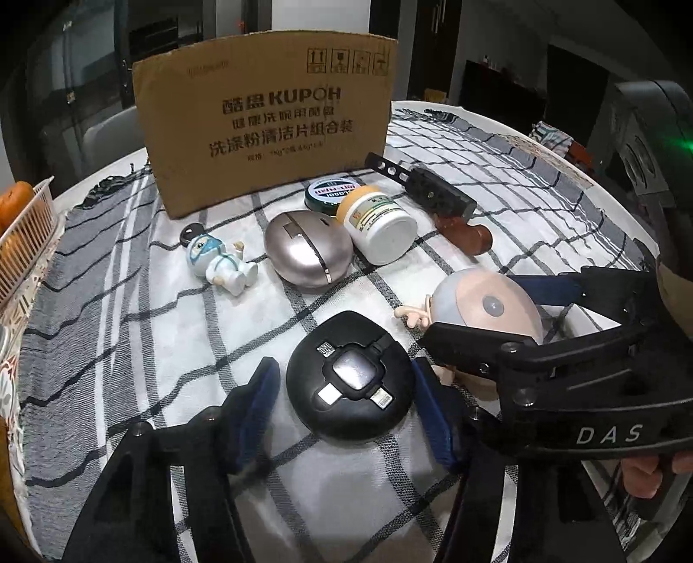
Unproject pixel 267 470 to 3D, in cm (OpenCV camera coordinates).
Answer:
(-3.2, 7.4, 9.2)

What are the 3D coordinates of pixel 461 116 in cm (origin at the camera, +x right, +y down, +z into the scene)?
(36.3, -54.8, 62.3)

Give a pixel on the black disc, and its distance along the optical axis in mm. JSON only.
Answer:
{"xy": [350, 381], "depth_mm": 97}

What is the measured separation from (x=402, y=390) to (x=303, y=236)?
0.311 ft

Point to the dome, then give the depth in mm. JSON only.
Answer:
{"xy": [485, 303], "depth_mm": 115}

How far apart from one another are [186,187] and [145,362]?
14.6cm

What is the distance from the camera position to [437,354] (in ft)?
0.37

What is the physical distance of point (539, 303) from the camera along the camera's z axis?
135 mm

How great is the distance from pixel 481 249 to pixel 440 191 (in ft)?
0.21

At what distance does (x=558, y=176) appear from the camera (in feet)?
1.15

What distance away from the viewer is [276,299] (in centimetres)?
15.1

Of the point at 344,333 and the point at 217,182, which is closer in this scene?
the point at 344,333

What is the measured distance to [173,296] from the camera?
0.15 metres

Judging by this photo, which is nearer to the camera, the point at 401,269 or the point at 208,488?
the point at 208,488

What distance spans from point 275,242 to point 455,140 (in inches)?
16.99

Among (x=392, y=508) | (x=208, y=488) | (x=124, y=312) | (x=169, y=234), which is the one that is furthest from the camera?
(x=169, y=234)

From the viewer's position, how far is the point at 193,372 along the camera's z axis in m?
0.12

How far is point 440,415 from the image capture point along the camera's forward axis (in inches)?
3.05

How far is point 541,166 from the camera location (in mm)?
368

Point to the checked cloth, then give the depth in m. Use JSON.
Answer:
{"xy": [143, 347], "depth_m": 0.121}
